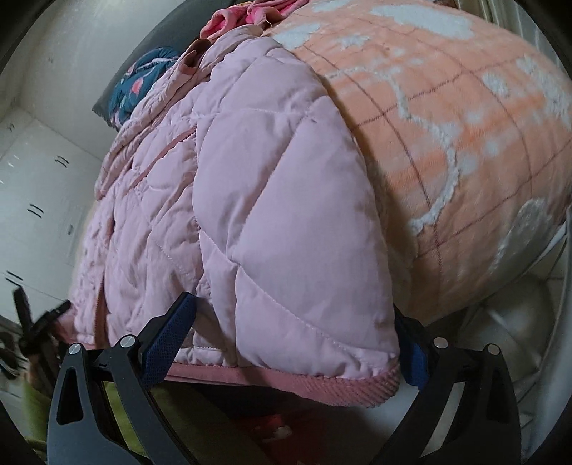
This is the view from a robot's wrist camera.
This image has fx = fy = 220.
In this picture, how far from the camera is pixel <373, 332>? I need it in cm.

6.2 centimeters.

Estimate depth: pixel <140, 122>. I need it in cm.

28.7 centimeters.

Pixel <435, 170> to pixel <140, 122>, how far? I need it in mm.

419 millimeters.

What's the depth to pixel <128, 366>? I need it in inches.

2.0 inches.

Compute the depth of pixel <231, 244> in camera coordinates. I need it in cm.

9.6 centimeters.

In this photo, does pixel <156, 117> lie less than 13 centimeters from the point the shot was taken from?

No.

